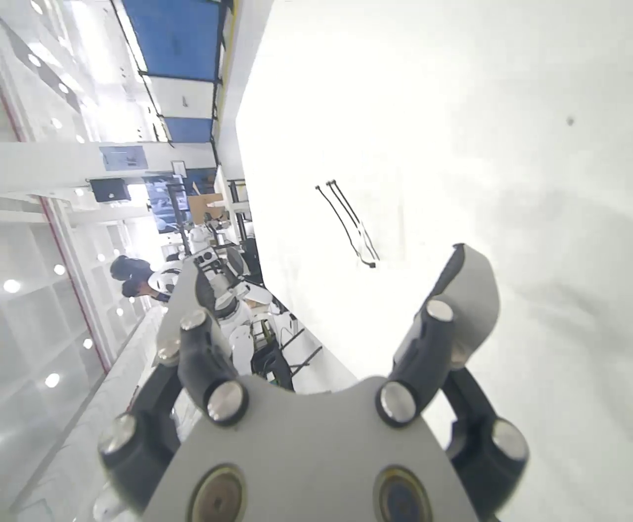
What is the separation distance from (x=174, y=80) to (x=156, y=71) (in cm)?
23.2

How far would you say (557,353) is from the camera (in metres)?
0.123

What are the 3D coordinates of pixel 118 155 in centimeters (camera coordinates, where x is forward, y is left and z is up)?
(378.9, 363.3, 156.1)

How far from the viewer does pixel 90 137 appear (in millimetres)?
3924

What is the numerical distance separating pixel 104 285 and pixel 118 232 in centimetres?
112.3

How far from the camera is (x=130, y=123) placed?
4.199 m

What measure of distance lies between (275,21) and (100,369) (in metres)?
6.535

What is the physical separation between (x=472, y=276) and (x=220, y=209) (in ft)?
7.225

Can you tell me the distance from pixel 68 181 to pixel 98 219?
0.801 m

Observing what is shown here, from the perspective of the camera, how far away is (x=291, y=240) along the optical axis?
509mm

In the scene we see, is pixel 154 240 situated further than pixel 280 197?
Yes

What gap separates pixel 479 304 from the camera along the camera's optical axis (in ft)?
0.261

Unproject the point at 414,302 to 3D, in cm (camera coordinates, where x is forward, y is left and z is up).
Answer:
(21.3, -8.2, -5.5)

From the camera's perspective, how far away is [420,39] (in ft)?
0.519

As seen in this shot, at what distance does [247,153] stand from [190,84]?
129.44 inches

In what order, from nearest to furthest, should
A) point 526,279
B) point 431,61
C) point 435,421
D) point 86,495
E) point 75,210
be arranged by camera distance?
point 526,279, point 431,61, point 435,421, point 86,495, point 75,210

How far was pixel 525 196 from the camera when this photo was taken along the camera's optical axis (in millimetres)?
124

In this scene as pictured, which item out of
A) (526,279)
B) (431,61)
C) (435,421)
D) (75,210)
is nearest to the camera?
(526,279)

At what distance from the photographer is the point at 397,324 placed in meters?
0.243

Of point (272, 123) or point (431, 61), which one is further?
point (272, 123)

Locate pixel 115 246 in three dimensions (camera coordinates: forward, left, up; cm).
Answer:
(457.6, 444.9, -0.8)

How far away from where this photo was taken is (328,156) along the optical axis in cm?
29.8

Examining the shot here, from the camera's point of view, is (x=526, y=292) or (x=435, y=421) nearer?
(x=526, y=292)
